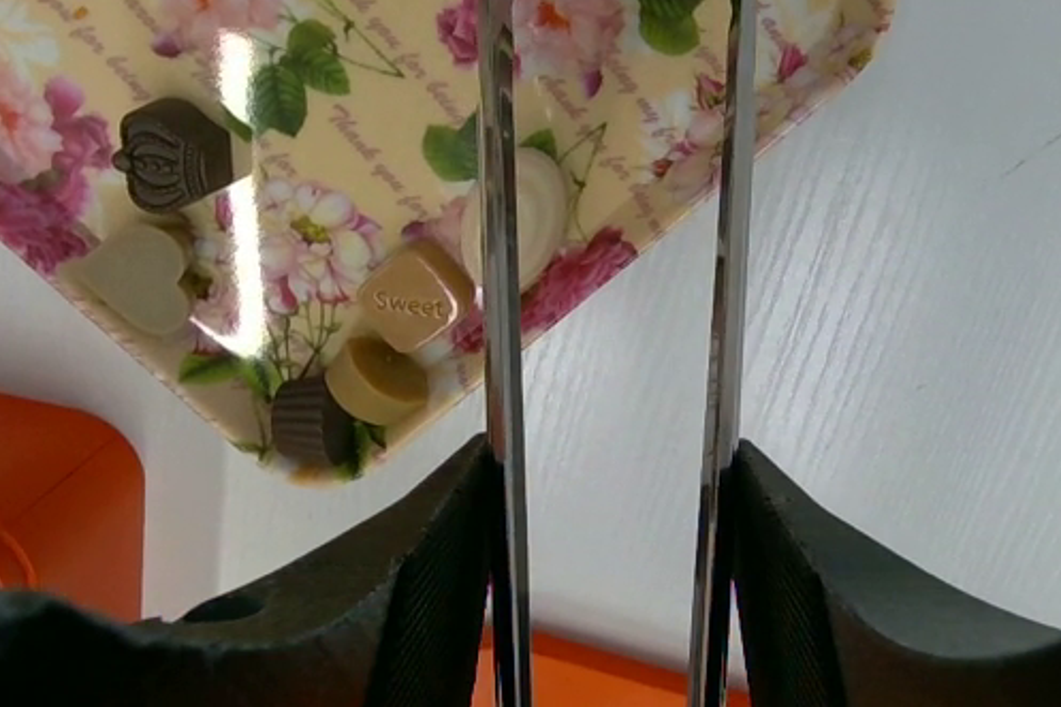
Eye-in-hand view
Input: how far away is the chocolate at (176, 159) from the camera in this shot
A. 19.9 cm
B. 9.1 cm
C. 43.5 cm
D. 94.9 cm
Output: A. 19.9 cm
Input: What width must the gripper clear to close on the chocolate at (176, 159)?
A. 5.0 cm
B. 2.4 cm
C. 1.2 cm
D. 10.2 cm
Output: B. 2.4 cm
